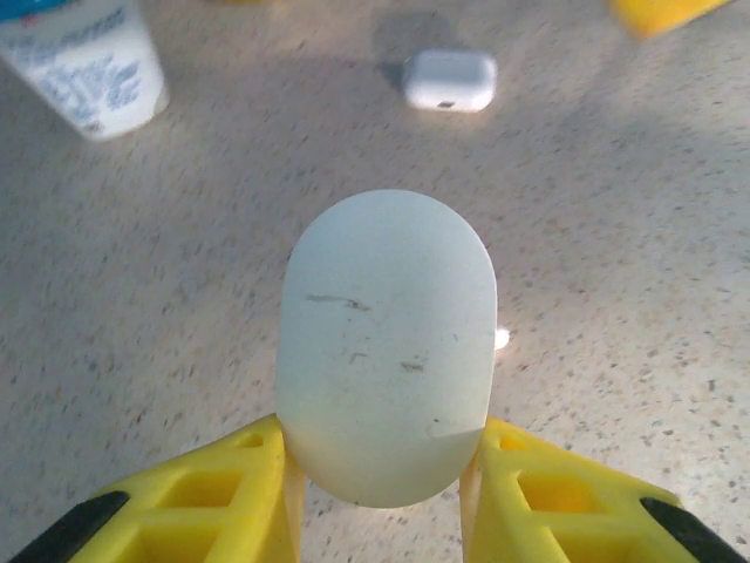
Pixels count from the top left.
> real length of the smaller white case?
I'd guess 58 millimetres.
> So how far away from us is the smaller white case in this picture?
Around 283 millimetres.
